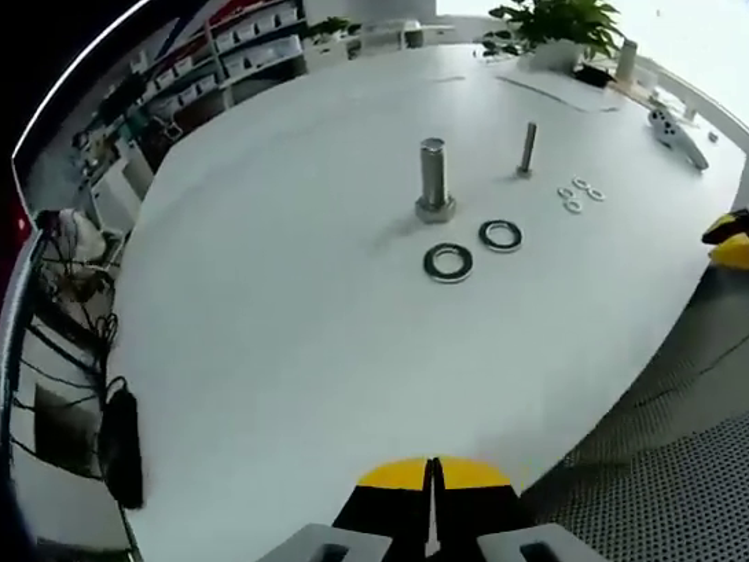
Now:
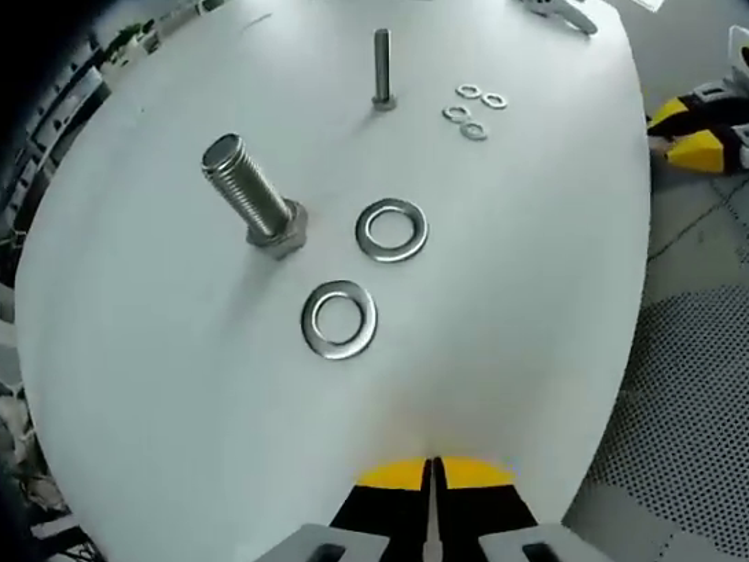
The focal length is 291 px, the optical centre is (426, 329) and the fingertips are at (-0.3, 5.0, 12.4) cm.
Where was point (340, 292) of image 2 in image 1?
[456, 251]
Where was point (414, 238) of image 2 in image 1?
[512, 245]
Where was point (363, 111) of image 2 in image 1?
[509, 172]
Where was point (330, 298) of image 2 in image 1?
[449, 251]
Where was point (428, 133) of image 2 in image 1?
[544, 199]
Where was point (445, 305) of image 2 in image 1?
[516, 284]
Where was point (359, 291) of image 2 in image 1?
[468, 255]
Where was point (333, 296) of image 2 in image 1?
[451, 251]
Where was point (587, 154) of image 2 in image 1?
[651, 249]
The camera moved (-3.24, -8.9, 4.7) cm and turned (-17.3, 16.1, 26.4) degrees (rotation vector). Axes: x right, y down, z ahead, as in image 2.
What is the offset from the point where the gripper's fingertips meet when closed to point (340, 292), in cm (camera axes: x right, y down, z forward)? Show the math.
Match in image 1: (456, 251)
Lens distortion: small
With the camera's turn undone = (456, 251) rotated by (17.3, -16.1, -26.4) degrees = (307, 158)
Shift in y = 158 − 292 = -134 px
Pixels from centre = 158 − 329 = -171 px
Depth = (focal length × move down − pixels from centre × move ahead) ÷ shift = (291 × (-8.9) − (-171) × 4.7) ÷ (-134) = (-2589.9 − (-803.7)) ÷ (-134) = -1786.2 ÷ (-134) = 13.3 cm
Right of the camera = (x − centre x) × depth ÷ focal length = (340 − 426) × 13.3 ÷ 291 = -3.9 cm
Down from the camera = (y − centre y) × depth ÷ focal length = (292 − 329) × 13.3 ÷ 291 = -1.7 cm
From the fingertips = (right, down, depth) − fingertips = (-3.9, -1.7, 13.3) − (-0.3, 5.0, 12.4) = (-3.6, -6.7, 0.9) cm
Is that point where the fingertips would close? no
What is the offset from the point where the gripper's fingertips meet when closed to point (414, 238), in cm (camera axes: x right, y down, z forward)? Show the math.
Match in image 1: (512, 245)
Lens distortion: too large to triangulate
Depth by eye ≈ 13.8 cm
Right of the camera ≈ -0.6 cm
Down from the camera ≈ -4.5 cm
From the fingertips = (right, down, depth) − fingertips = (-0.6, -4.5, 13.8) − (-0.3, 5.0, 12.4) = (-0.3, -9.5, 1.4) cm
Is that point where the fingertips would close? no
